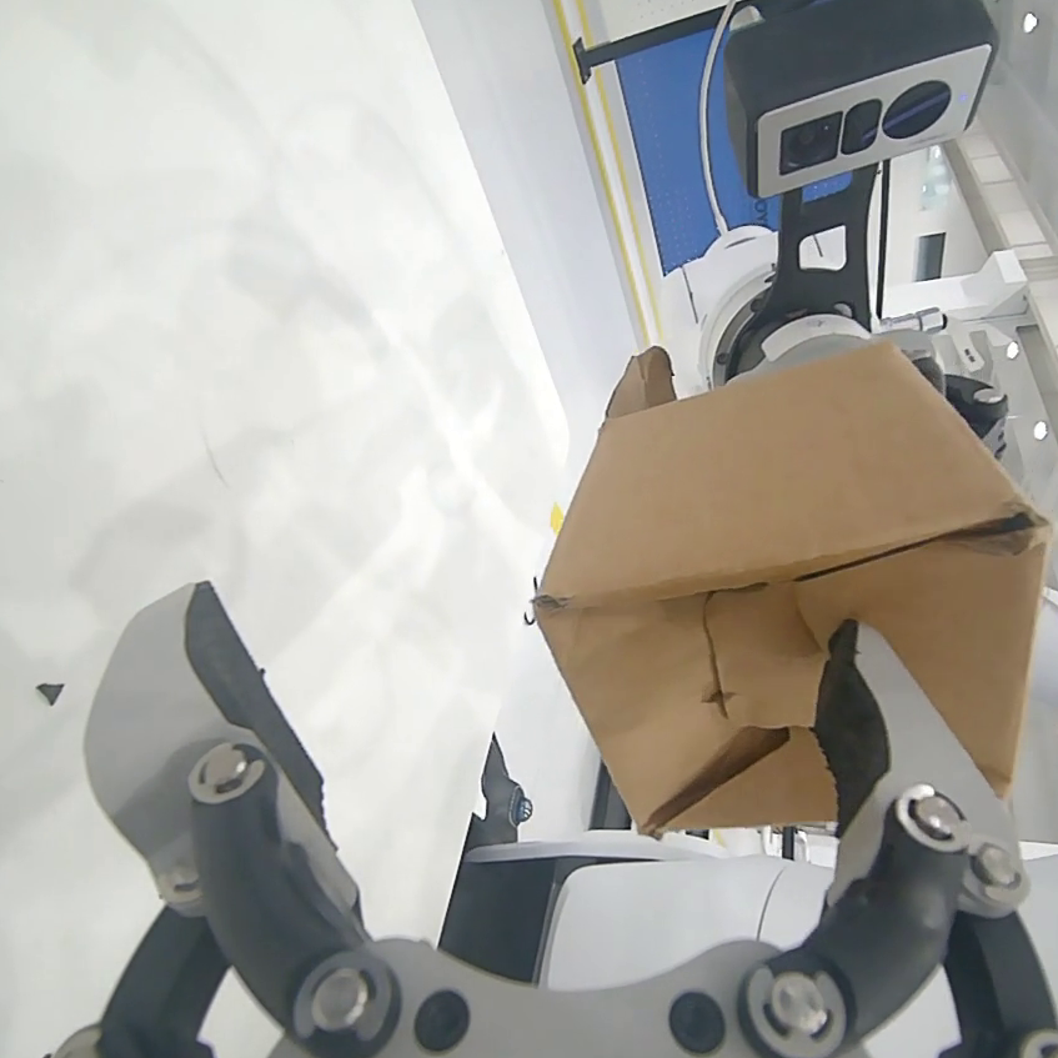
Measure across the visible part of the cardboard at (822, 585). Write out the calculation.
True size ~ 8.5 cm
Edges: (538, 593), (1044, 579)
Size in the image = sqrt((1044 - 538)**2 + (593 - 579)**2) = 506 px
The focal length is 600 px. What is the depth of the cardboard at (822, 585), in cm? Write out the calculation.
Distance = focal length * true size / size in the image = 600 * 8.5 / 506 = 10.1 cm
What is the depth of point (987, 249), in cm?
518.5
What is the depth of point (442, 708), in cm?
41.1
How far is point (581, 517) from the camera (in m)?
0.128
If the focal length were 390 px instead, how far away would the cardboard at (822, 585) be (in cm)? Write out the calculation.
Distance = focal length * true size / size in the image = 390 * 8.5 / 506 = 6.6 cm
